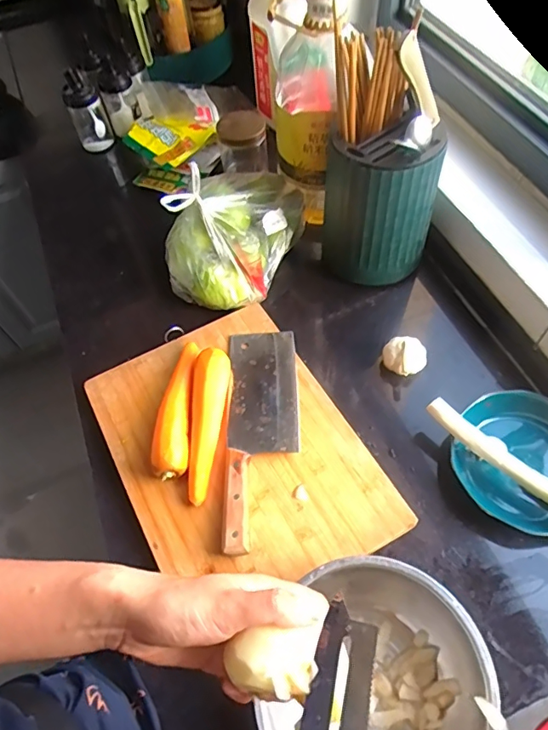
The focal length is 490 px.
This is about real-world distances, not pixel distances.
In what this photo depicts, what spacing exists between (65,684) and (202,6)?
1.221 meters

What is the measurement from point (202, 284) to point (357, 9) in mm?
663

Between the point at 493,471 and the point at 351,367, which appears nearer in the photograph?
the point at 493,471

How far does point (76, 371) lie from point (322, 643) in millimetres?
538

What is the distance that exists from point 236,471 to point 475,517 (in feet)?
0.910

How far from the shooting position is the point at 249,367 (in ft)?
2.158

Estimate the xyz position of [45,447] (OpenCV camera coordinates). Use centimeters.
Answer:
(-74.6, 26.8, 160.9)

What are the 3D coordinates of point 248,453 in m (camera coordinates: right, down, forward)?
(-0.030, 0.105, 0.586)

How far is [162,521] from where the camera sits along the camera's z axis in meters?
0.556

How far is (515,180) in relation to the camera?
0.725m

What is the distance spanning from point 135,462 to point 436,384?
1.326 feet

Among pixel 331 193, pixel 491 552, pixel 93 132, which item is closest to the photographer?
pixel 491 552

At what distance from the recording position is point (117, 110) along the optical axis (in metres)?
0.976

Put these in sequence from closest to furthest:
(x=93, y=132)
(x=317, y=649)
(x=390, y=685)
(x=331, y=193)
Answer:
(x=317, y=649), (x=390, y=685), (x=331, y=193), (x=93, y=132)

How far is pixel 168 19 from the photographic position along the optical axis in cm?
100.8

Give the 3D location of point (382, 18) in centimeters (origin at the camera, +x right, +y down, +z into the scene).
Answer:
(20.2, -64.6, 91.8)

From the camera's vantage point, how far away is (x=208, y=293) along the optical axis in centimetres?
69.3

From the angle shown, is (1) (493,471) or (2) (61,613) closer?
(2) (61,613)

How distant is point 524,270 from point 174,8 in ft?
2.885

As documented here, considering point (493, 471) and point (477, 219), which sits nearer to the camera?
point (493, 471)

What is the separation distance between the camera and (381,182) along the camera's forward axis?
1.973 feet

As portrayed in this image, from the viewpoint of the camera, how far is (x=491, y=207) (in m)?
0.684

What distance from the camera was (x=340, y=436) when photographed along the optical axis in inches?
23.79
